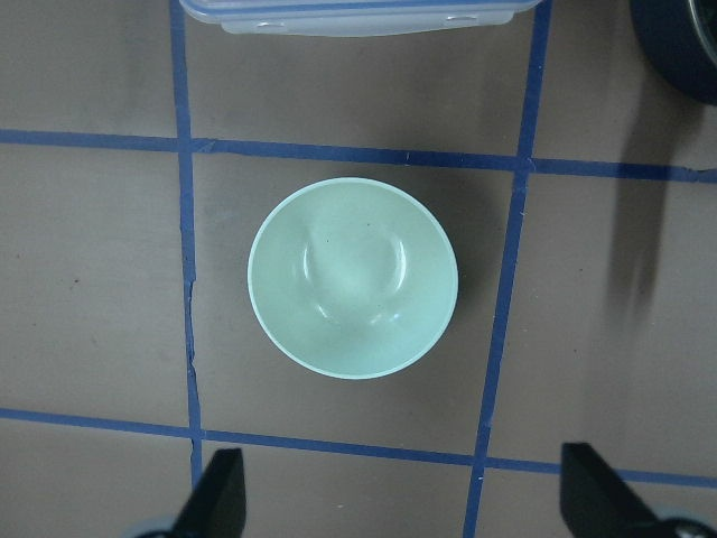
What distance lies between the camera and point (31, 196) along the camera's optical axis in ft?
1.298

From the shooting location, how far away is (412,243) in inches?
14.30

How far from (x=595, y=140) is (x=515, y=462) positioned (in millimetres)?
257

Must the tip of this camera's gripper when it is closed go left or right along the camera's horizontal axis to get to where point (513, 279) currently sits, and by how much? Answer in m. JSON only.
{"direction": "right", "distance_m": 0.100}

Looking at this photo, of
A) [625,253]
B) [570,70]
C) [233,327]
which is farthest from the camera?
[233,327]

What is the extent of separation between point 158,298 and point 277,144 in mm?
156

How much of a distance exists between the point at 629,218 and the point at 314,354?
0.237 metres

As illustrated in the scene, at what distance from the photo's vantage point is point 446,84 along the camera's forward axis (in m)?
0.346

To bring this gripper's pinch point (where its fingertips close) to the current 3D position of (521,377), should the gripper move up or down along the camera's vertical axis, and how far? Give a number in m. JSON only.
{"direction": "down", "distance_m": 0.026}

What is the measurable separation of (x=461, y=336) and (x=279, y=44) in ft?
0.806

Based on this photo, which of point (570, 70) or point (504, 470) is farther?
point (504, 470)

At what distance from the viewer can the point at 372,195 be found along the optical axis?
1.135 feet

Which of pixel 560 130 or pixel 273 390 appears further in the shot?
pixel 273 390

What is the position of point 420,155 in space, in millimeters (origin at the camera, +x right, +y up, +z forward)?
(41, 79, 361)

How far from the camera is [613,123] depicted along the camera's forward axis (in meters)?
0.344

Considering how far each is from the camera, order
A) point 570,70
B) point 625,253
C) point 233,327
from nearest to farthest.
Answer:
point 570,70, point 625,253, point 233,327

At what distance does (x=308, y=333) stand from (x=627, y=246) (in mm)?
233

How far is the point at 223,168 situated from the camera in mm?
377

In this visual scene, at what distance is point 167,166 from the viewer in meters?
0.380

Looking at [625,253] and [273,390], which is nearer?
[625,253]

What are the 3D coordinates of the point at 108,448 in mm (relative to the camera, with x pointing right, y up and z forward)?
(-223, -159, 459)

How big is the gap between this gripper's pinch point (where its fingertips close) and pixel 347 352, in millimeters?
209

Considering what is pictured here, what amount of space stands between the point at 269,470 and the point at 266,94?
30.7 cm

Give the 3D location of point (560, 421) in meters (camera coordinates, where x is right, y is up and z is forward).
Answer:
(0.157, -0.120, 0.410)

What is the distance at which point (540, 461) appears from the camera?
0.422m

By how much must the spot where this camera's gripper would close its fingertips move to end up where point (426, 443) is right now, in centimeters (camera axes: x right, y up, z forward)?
(4.2, -8.5, 26.7)

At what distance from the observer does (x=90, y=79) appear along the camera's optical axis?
36.6cm
